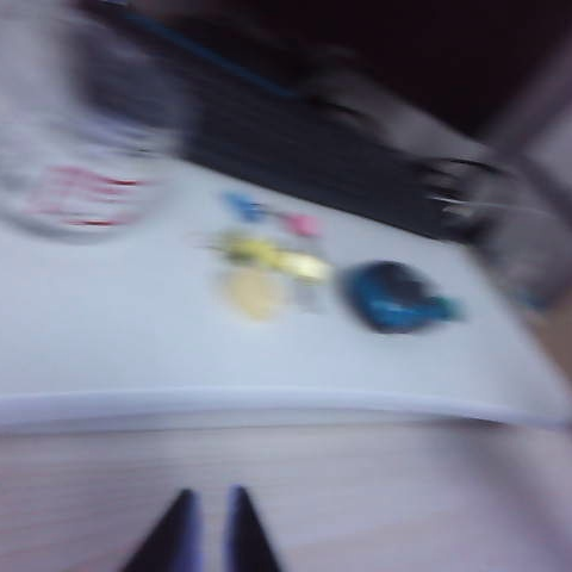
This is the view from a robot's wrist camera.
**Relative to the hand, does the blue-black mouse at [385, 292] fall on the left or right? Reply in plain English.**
Horizontally, the blue-black mouse at [385, 292] is offset from the gripper to the right.

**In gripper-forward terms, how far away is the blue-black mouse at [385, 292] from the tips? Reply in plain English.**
Only counting the approach direction, the blue-black mouse at [385, 292] is forward of the fingertip plane by 0.257 m.

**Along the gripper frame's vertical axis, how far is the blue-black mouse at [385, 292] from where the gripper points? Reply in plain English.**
The up/down move of the end effector in its own frame that lines it up with the blue-black mouse at [385, 292] is 0.102 m down.

